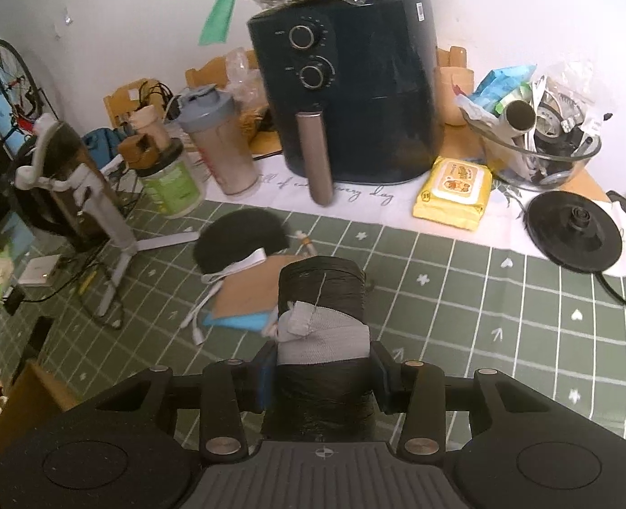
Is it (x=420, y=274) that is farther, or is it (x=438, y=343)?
(x=420, y=274)

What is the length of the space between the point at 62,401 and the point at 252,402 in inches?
7.72

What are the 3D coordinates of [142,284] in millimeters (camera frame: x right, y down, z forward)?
(-266, 44, 480)

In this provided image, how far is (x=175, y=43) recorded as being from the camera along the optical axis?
0.888 m

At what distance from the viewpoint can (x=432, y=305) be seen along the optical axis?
1.138 ft

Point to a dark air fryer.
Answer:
(351,85)

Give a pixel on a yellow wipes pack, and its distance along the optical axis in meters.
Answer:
(455,191), 0.403 meters

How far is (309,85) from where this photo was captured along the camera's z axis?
0.388m

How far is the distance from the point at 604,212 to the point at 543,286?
0.180 meters

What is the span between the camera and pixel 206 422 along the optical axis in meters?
0.062

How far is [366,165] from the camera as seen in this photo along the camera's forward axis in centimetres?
47.1

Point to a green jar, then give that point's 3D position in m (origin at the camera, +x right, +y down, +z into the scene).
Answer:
[173,185], at (-0.235, -0.118, 0.530)

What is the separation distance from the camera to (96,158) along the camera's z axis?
1.109 m

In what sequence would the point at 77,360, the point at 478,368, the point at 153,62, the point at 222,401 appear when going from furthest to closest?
the point at 153,62
the point at 77,360
the point at 478,368
the point at 222,401

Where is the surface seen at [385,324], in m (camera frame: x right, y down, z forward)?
(0.075, 0.073, 0.346)

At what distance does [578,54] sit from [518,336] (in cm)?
57.2

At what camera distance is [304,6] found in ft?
1.061

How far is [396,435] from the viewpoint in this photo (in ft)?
0.800

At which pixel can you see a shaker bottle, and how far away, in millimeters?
(220, 144), 485 millimeters

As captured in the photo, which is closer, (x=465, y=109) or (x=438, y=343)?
(x=438, y=343)

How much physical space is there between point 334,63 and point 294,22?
0.072m

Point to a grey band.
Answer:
(322, 329)

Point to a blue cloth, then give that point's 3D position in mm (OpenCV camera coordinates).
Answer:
(240, 321), at (-82, 75, 374)
